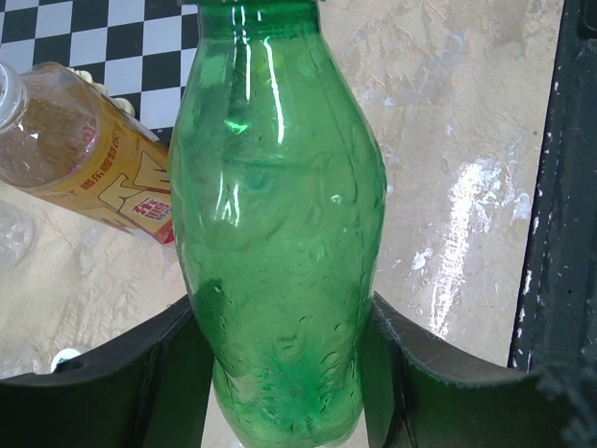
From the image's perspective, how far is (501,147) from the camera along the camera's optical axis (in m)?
0.29

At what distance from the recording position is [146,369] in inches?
3.01

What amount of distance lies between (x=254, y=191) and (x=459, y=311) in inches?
9.20

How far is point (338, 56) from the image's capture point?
326 mm

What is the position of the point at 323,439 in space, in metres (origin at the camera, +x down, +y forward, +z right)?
(0.068, 0.116, 0.008)

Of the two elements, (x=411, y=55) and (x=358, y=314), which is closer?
(x=358, y=314)

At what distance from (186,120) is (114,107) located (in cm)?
14.5

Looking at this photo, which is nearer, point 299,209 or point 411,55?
point 299,209

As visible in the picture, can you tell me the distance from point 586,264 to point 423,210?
118mm

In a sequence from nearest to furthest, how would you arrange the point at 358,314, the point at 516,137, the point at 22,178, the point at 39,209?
the point at 358,314 < the point at 22,178 < the point at 516,137 < the point at 39,209

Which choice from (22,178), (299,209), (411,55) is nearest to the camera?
(299,209)

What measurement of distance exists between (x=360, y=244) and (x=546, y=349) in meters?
0.23

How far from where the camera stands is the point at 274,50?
0.08 metres

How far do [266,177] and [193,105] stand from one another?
24mm

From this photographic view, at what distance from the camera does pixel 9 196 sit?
0.34 meters

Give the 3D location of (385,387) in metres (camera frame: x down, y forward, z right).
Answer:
(0.039, 0.087, 0.021)

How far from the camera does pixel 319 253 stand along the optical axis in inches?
3.50

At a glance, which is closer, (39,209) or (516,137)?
(516,137)

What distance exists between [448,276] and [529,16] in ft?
0.75

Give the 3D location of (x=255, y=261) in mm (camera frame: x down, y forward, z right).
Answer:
(9, 87, -10)

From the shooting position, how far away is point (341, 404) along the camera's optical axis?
0.373 ft

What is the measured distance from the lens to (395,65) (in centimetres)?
31.6

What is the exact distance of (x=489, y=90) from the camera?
29.9 centimetres
